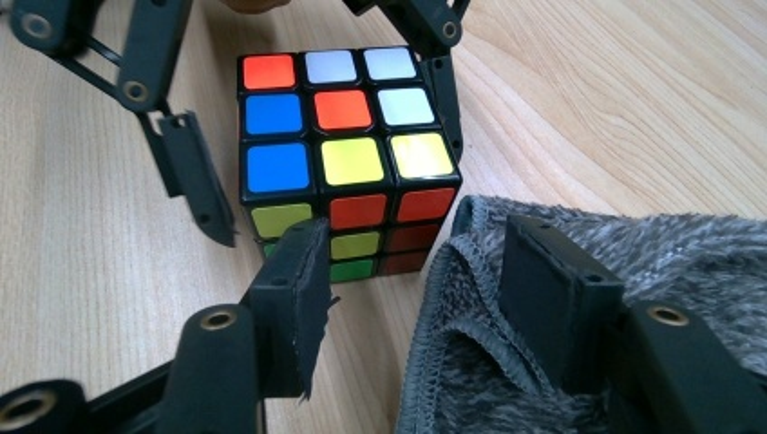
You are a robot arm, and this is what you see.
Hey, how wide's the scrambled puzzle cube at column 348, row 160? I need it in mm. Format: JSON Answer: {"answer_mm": 47}
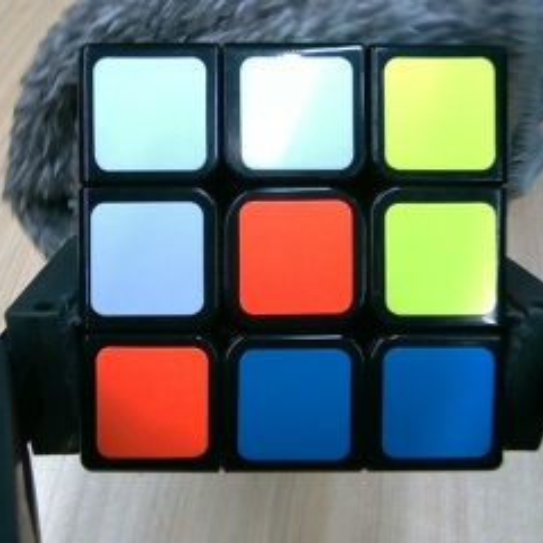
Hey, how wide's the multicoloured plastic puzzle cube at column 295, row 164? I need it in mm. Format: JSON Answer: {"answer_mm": 64}
